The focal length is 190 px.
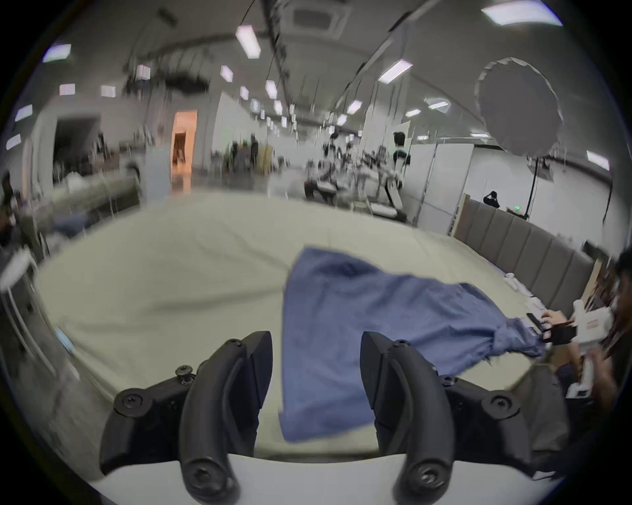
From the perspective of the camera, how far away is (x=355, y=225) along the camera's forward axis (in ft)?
2.853

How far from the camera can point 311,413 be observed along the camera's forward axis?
15.5 centimetres

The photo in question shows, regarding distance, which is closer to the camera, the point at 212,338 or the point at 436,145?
the point at 212,338

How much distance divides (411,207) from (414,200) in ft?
0.565

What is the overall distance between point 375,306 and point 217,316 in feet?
0.906

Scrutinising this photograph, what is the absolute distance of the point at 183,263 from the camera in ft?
1.149

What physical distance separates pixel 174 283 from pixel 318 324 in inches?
11.09

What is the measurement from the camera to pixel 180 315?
232 mm

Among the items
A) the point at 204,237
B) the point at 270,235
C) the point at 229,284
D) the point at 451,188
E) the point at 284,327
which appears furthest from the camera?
the point at 451,188

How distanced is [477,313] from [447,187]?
10.068ft

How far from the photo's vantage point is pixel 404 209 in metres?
3.841

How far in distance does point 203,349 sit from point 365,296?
0.297 m

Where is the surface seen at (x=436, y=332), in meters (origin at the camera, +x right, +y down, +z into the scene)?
(0.224, 0.147, 0.282)

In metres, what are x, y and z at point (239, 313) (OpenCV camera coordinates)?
(-0.122, 0.095, 0.270)

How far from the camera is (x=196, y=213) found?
0.663 metres

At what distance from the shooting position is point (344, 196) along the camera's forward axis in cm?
170.4

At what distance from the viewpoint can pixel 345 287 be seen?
37.6 cm

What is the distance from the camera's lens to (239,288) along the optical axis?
0.323 metres

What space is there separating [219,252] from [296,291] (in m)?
0.235

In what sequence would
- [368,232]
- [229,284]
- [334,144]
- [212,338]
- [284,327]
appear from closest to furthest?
1. [212,338]
2. [284,327]
3. [229,284]
4. [368,232]
5. [334,144]

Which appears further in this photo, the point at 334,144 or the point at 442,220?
the point at 334,144

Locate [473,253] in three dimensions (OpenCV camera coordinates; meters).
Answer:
(0.984, 0.003, 0.900)

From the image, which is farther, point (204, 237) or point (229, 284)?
point (204, 237)
